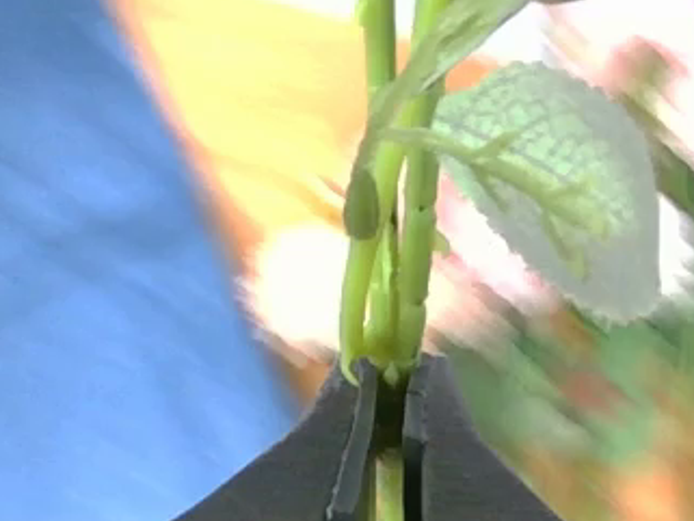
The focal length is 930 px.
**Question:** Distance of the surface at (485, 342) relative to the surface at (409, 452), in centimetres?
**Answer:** 35.3 cm

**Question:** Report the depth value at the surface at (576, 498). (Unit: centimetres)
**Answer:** 45.1 cm

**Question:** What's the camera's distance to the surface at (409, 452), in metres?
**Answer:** 0.101 m

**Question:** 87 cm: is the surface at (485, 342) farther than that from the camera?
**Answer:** No

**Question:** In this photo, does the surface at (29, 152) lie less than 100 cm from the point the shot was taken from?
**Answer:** Yes

